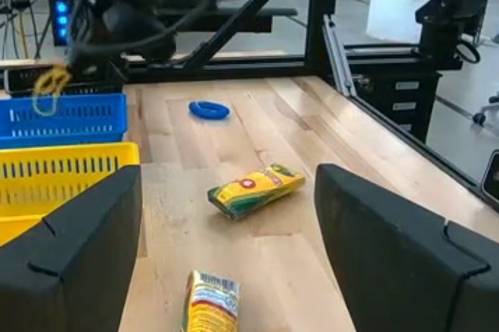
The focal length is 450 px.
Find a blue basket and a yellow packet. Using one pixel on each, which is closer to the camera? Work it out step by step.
Blue basket: at (90, 120), depth ≈ 54.2 cm
Yellow packet: at (213, 292), depth ≈ 28.7 cm
Depths: 28.7 < 54.2
Closer to the camera: yellow packet
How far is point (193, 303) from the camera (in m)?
0.277
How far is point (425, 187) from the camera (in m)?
0.447
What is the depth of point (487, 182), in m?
0.419
